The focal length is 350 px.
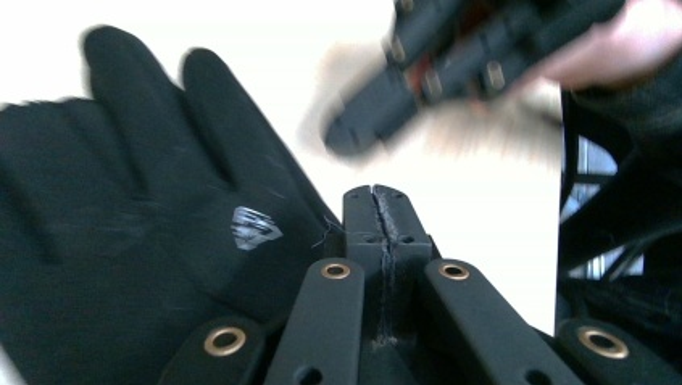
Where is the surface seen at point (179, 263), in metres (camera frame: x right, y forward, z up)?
(-0.056, 0.121, -0.025)

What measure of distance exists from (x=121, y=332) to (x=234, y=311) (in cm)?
3.3

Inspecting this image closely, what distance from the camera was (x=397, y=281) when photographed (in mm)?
83

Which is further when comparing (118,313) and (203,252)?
(203,252)

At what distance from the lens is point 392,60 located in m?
0.144

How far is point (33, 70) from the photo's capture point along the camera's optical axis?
0.138 metres

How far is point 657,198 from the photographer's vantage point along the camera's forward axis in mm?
350

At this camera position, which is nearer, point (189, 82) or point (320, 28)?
point (189, 82)

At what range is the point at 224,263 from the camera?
0.422ft

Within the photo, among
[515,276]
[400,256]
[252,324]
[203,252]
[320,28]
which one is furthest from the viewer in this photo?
[320,28]

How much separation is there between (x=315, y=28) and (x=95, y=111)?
0.139 m

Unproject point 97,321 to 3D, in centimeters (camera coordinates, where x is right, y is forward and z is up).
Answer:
(-6.5, 9.3, -3.5)

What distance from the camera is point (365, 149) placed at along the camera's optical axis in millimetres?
148

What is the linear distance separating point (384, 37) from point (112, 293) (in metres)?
0.225

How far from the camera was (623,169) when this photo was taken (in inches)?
14.82

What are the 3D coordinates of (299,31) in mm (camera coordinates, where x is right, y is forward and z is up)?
(-26, 214, 99)

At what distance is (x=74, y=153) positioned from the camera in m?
0.120

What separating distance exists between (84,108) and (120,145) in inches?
0.68

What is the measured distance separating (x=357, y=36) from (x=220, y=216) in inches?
6.31

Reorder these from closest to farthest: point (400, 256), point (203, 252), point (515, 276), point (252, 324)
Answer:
point (252, 324) → point (400, 256) → point (203, 252) → point (515, 276)

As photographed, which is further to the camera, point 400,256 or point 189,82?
point 189,82

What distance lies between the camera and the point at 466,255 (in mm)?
185
